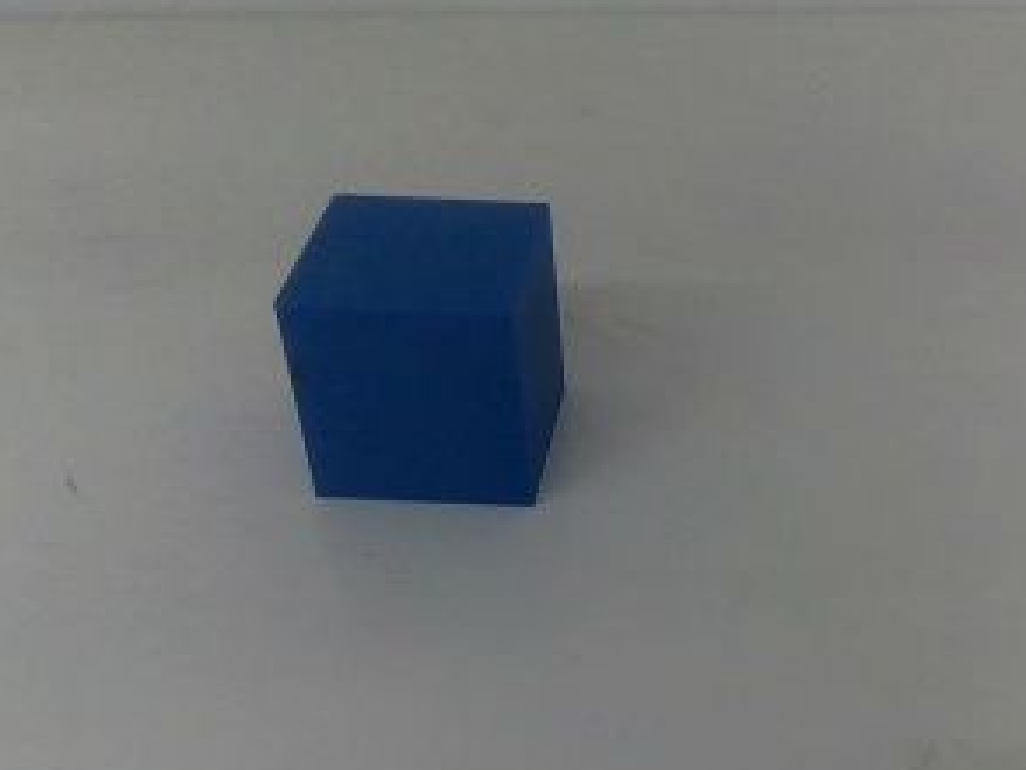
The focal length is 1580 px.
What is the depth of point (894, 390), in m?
0.405
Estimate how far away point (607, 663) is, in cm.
32.6
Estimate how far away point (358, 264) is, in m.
0.348
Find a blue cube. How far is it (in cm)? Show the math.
Location: (421, 288)
Endpoints: (413, 497), (426, 200)
Span in the image = √((426 - 413)² + (497 - 200)²) = 297 px
Physical span ≈ 6.9 cm
Distance = focal length · physical span / span in the image = 1580 · 6.9 / 297 = 36.7 cm
